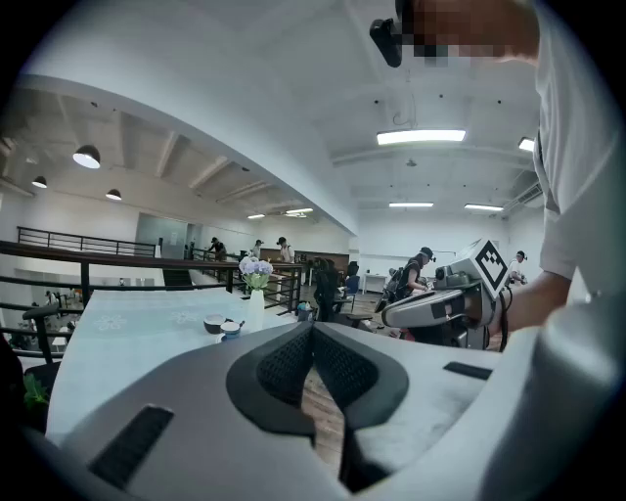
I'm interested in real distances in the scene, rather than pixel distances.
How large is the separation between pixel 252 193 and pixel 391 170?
458.6 centimetres

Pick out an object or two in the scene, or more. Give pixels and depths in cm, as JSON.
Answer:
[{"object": "blue cup", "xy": [232, 330], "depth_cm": 45.7}]

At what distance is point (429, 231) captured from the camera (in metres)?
4.322

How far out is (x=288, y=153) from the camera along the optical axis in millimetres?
1999

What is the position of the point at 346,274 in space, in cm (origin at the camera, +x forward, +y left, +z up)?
(536.3, -127.8, -93.6)

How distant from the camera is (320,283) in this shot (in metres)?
1.528

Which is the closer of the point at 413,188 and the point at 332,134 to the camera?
the point at 332,134

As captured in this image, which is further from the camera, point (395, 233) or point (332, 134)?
point (395, 233)

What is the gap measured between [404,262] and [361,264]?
156.2 cm

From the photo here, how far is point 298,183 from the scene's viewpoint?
2274mm

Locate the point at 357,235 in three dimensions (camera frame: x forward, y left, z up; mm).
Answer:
(5305, -1667, 520)

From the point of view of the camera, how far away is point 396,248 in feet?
15.816

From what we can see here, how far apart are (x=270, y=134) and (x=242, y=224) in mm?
4731

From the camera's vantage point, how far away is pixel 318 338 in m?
0.096

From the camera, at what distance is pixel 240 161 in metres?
1.500

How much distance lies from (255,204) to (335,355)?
21.467 ft

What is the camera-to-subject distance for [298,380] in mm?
83

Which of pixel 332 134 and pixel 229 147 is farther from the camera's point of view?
pixel 332 134
